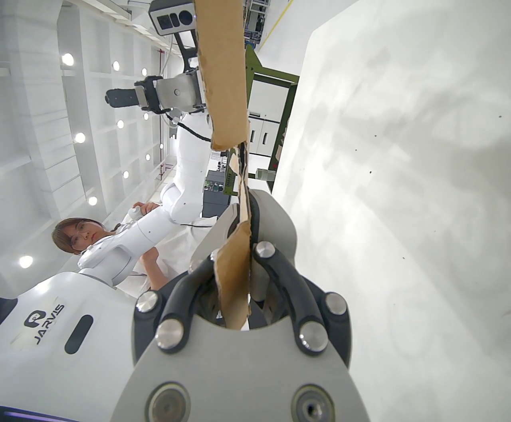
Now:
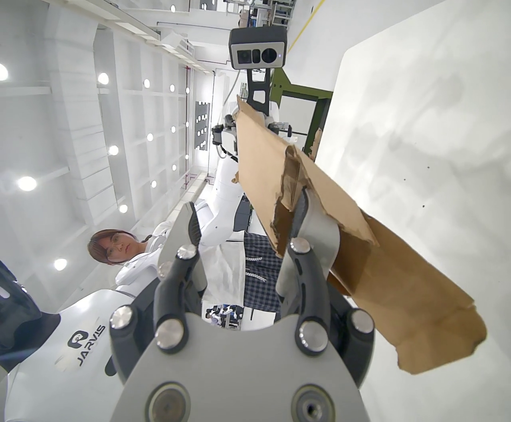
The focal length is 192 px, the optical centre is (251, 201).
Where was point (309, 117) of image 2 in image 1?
[282, 104]
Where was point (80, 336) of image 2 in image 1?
[38, 316]
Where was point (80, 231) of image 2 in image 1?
[45, 225]
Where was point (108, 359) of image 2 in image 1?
[69, 336]
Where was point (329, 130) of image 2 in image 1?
[294, 114]
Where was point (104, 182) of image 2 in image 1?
[70, 173]
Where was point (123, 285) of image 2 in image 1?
[86, 268]
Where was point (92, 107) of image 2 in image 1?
[55, 90]
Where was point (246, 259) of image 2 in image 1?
hidden
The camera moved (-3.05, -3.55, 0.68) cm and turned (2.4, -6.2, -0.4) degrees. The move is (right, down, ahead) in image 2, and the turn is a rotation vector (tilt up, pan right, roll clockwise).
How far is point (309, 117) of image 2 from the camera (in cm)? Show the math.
Same point in image 1: (282, 104)
Lens distortion: small
Without the rotation = (282, 104) rotated by (-2.4, 6.2, 0.4) degrees = (304, 112)
Parallax in x = 304 - 309 = -5 px, too small to triangulate
Estimated depth ≈ 110.5 cm
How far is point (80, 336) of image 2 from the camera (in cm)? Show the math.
Same point in image 1: (38, 316)
Lens distortion: too large to triangulate
Estimated depth ≈ 31.7 cm
